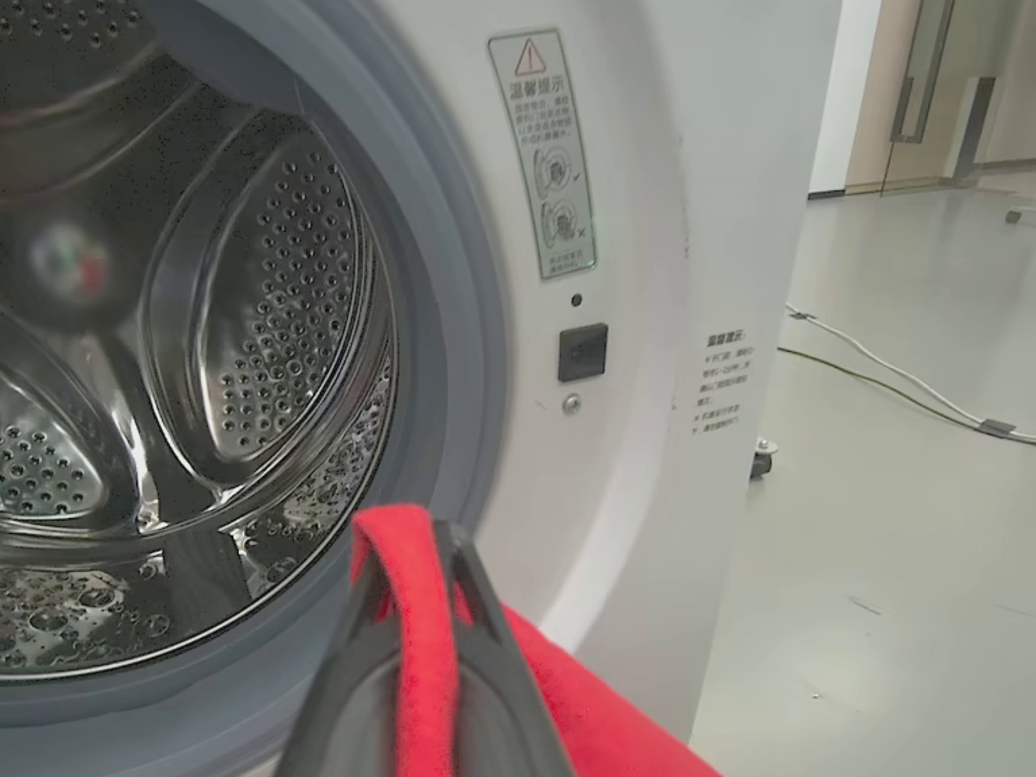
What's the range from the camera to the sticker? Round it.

around 20 cm

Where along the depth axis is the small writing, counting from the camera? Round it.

around 26 cm

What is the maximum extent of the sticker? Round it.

around 7 cm

